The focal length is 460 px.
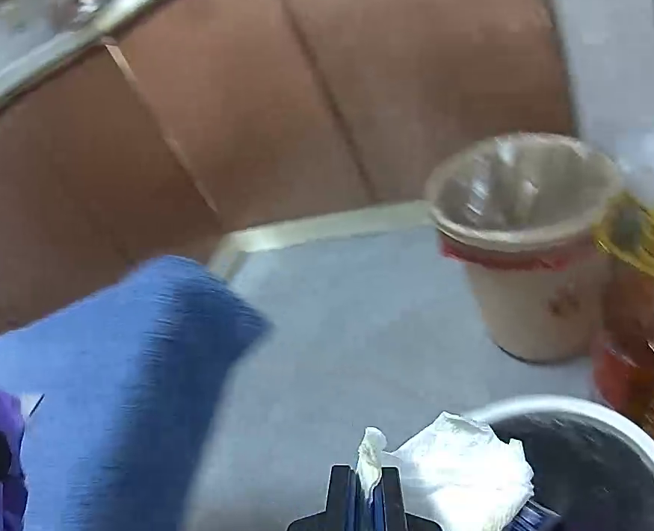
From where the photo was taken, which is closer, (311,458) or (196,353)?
(196,353)

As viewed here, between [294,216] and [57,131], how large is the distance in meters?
0.621

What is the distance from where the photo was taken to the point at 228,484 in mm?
744

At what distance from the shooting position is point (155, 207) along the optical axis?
1071 mm

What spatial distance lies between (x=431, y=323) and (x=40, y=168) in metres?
0.844

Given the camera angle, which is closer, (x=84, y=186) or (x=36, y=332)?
(x=36, y=332)

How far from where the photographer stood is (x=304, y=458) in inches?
28.42

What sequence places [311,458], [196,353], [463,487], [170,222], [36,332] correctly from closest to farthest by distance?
[463,487], [196,353], [36,332], [311,458], [170,222]

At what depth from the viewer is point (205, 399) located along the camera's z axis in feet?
1.013

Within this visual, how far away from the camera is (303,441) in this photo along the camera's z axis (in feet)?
2.465

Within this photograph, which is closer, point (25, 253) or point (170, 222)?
point (25, 253)

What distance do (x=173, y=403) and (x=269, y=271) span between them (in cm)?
95.0

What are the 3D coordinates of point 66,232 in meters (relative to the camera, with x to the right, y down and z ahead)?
(-0.538, -0.092, 0.850)

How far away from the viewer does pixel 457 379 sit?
71.8 centimetres

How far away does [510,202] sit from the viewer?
2.252 ft

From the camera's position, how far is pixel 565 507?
37.4 centimetres

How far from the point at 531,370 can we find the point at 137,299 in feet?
1.944

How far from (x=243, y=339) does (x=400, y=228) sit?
0.799 meters

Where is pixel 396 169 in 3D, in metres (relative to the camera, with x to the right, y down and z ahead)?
(0.147, -0.212, 0.989)

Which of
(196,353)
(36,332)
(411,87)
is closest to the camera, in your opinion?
(196,353)

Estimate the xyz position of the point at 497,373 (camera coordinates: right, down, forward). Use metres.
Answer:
(0.276, 0.168, 0.696)

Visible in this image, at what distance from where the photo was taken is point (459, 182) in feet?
2.203

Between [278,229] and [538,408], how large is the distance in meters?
0.963
